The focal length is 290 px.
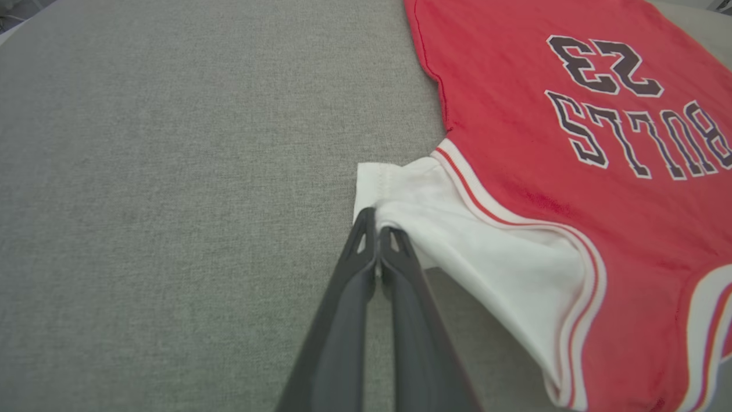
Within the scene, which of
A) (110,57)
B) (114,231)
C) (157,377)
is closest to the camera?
(157,377)

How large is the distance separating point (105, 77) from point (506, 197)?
0.882 feet

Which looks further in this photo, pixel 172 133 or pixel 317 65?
pixel 317 65

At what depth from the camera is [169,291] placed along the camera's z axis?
0.404 feet

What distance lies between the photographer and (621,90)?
8.35 inches

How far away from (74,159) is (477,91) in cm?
24.8

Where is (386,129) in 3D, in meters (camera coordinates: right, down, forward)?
(0.013, -0.047, 0.173)

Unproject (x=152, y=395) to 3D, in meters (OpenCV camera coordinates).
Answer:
(-0.083, 0.073, 0.107)

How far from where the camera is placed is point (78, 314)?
0.115 m

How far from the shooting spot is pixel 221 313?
12.2 centimetres

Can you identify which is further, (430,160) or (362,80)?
(362,80)

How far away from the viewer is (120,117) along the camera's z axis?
16.3 cm

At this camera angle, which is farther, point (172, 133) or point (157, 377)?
point (172, 133)

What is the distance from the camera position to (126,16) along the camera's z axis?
0.725ft

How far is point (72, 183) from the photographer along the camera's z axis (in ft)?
0.462

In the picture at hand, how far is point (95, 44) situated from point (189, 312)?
22.8cm

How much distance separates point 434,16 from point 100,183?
264 millimetres

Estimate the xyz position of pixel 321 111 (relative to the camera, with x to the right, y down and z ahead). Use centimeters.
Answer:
(-2.8, -5.9, 17.5)

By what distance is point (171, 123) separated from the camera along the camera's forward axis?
16.3 cm

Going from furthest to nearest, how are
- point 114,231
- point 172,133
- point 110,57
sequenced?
point 110,57 > point 172,133 > point 114,231

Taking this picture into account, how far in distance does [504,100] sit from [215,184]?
0.192 meters

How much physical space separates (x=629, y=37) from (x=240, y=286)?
0.388m

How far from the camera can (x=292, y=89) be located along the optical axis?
0.182 meters
